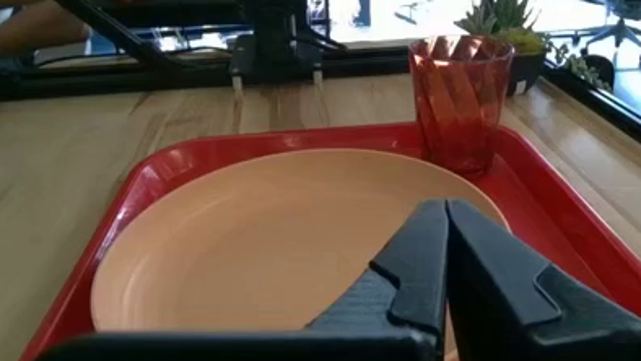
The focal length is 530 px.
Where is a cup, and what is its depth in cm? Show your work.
Position in the image: (462, 62)
Endpoints: (416, 94), (500, 110)
Size in pixels = √((500 − 416)² + (110 − 94)²) = 86 px
Physical size ≈ 7.8 cm
Depth = focal length × physical size / size in pixels = 530 × 7.8 / 86 = 48.1 cm
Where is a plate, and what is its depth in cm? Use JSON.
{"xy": [235, 259], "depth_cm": 36.7}
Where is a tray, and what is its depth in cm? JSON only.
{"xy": [553, 218], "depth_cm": 41.9}
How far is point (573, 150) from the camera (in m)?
0.539
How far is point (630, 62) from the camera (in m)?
3.618
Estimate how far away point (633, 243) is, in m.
0.398
